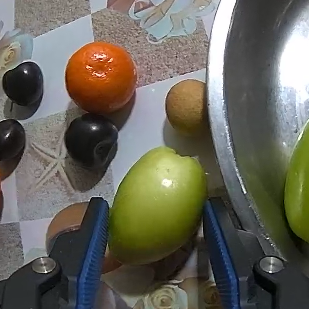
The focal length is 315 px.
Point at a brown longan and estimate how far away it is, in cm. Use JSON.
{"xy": [186, 105], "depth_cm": 13.9}
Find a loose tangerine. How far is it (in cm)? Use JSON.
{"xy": [101, 77], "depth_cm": 14.7}
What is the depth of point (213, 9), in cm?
17.1
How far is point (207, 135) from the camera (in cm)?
15.5
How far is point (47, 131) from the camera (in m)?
0.18
